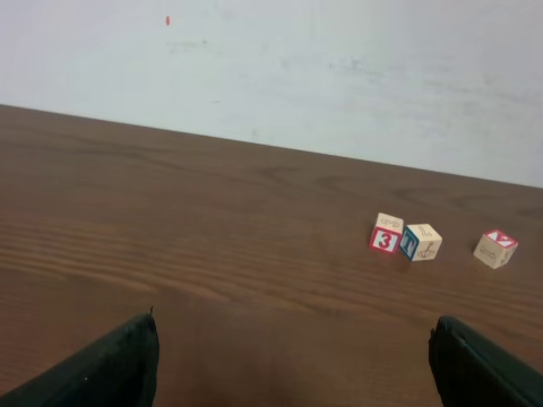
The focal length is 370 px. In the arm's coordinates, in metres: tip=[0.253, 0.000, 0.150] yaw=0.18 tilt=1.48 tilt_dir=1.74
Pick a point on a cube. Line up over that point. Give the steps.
Cube: at (422, 239)
Where the gripper would land: below the picture
Offset right in the picture ~ 0.157 m
Offset up in the picture ~ 0.249 m
Picture right, in the arm's axes = (cos(yaw), sin(yaw)) = (cos(0.18), sin(0.18)) = (0.984, 0.179)
Picture up, in the arm's axes = (-sin(yaw), cos(yaw)) = (-0.179, 0.984)
Move = offset right * picture right + offset up * picture up = 0.157 * (0.984, 0.179) + 0.249 * (-0.179, 0.984) = (0.110, 0.273) m
Target = tip + move = (0.253, 0.000) + (0.110, 0.273) = (0.363, 0.273) m
Length of the move = sqrt(0.110**2 + 0.273**2) = 0.294 m
Already lined up (within 0.02 m)? 0.294 >= 0.02, so no
